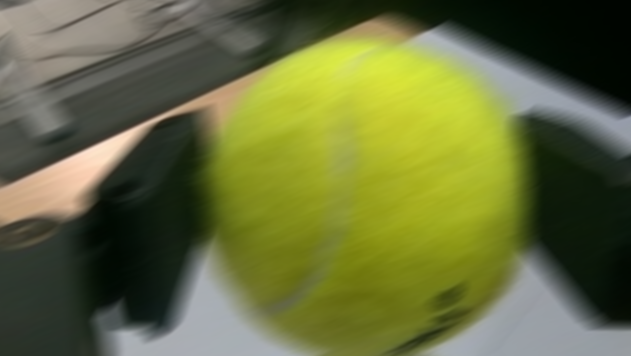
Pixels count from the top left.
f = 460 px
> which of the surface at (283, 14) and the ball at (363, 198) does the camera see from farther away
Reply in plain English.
the surface at (283, 14)
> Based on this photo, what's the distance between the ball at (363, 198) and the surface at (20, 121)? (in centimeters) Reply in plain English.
My estimate is 176.5 centimetres.
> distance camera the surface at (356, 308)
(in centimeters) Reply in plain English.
The surface at (356, 308) sits about 8.4 centimetres away.
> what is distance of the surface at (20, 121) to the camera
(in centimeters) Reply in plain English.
Depth: 153.5 centimetres.
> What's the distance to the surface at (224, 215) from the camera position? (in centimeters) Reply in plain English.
Roughly 9.6 centimetres from the viewpoint.
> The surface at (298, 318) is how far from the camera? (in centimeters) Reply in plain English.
Estimated at 9.0 centimetres.
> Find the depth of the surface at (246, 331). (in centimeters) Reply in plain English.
That's 31.2 centimetres.
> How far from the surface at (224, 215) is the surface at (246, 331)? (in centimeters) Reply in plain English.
Best guess: 23.8 centimetres.
